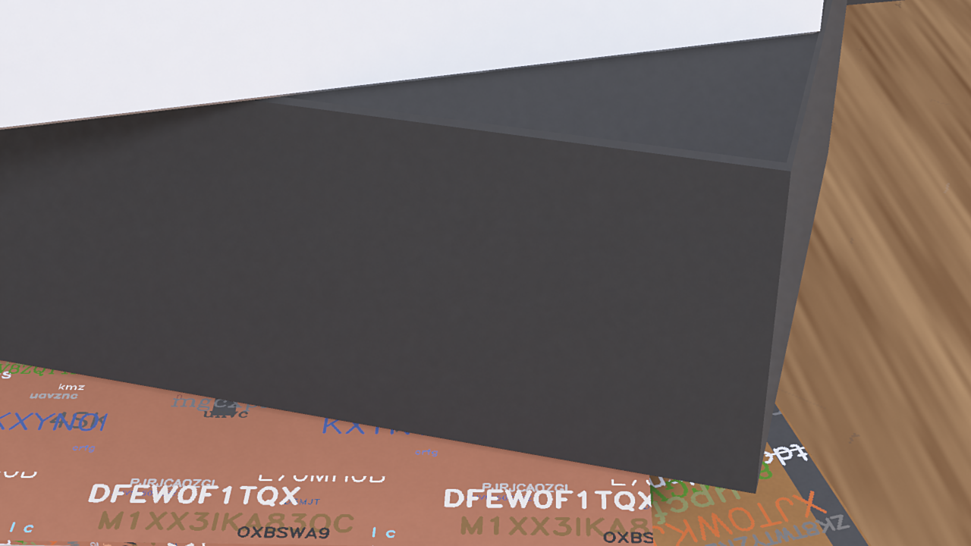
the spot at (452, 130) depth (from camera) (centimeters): 24.4
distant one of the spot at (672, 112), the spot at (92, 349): spot at (92, 349)
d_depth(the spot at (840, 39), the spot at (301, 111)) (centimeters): 7.7
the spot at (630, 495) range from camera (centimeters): 27.0
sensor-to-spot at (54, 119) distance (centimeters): 24.3
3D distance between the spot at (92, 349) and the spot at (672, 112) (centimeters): 11.4
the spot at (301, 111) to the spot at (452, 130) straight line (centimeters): 2.4
